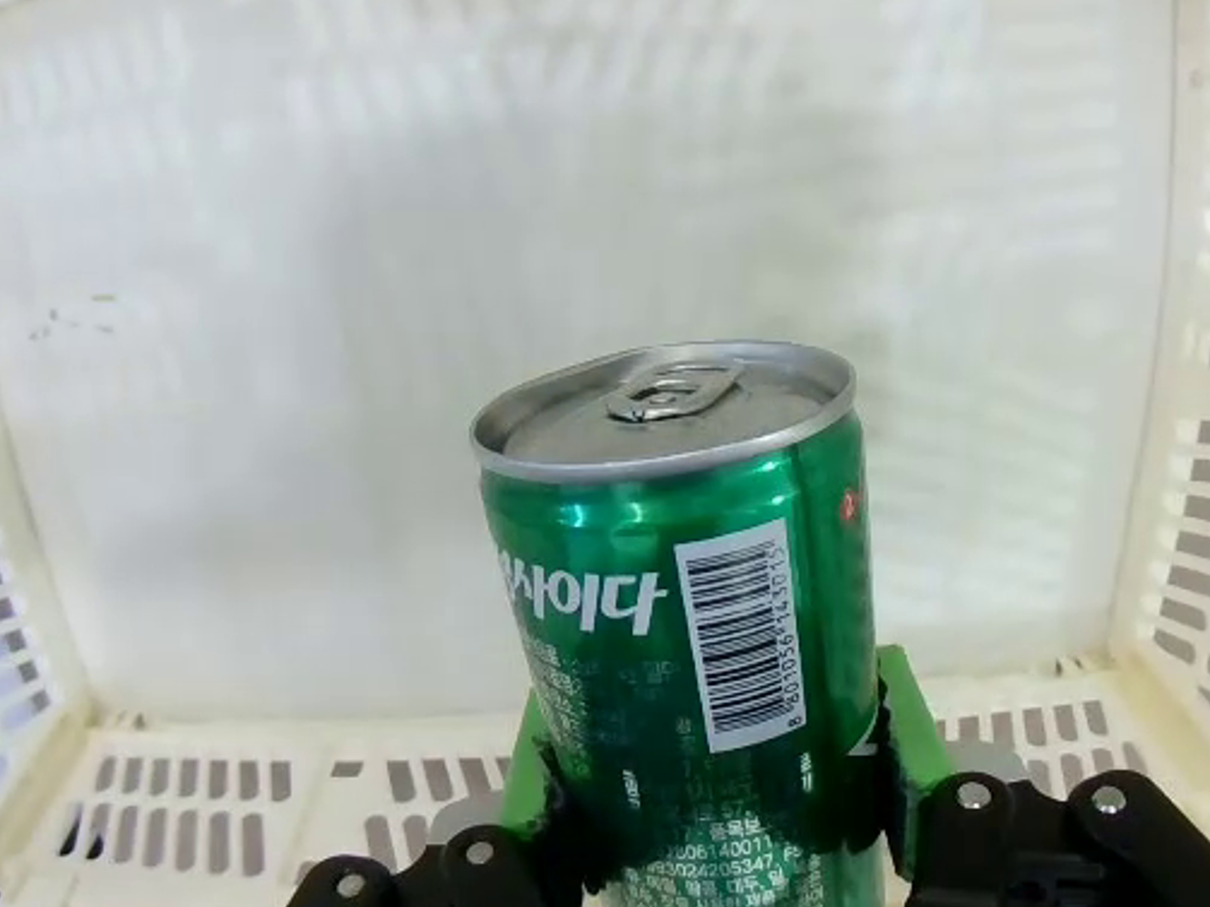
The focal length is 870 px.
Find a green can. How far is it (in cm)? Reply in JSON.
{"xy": [672, 491], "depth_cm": 10.0}
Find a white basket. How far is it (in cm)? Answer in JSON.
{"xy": [282, 179], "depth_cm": 19.9}
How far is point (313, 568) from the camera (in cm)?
24.4
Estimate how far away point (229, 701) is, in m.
0.262
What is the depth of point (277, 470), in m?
0.231
